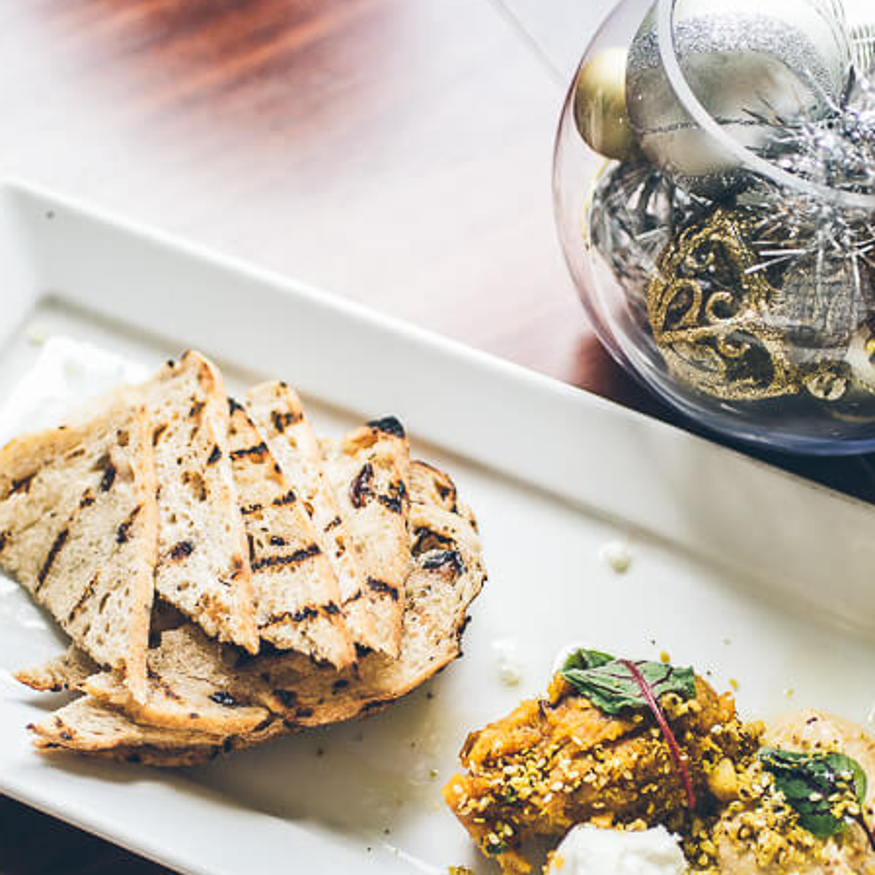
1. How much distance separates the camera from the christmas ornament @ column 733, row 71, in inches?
Roughly 19 inches from the viewpoint.
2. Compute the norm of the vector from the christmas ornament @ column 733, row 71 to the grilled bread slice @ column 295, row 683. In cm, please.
Approximately 19 centimeters.
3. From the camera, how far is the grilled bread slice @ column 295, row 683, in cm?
About 52 centimeters.
